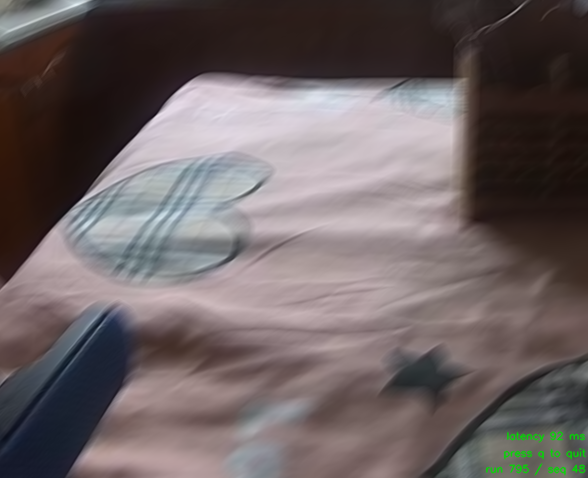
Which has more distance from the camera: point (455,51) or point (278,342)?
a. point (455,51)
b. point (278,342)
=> a
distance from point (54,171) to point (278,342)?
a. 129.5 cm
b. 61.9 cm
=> a
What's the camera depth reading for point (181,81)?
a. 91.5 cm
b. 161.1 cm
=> b
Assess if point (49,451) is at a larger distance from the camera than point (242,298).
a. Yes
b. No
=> b
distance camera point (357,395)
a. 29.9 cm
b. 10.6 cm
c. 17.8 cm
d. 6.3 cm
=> a
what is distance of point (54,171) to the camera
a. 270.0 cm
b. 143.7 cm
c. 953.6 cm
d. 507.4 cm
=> b
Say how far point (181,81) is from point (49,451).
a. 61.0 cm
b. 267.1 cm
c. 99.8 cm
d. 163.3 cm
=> d
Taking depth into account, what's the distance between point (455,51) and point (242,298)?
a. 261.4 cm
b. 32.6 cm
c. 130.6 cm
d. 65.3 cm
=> c
